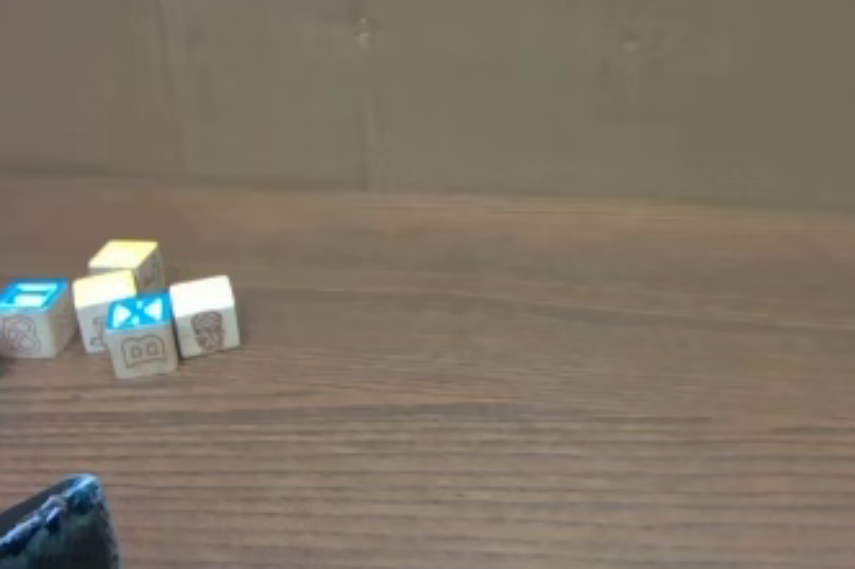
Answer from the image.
Based on this wrist cam shot, is the pale block near x=140, y=338 left of where the TCP is now?
(1) No (2) Yes
Answer: (2)
Can you see if the dog block near x=202, y=297 is left of the fingertips?
(1) Yes (2) No
Answer: (1)
Along the tool's pointing axis, how far past the tip is the dog block near x=202, y=297?
(1) 31 centimetres (2) 68 centimetres (3) 7 centimetres (4) 14 centimetres
Answer: (1)
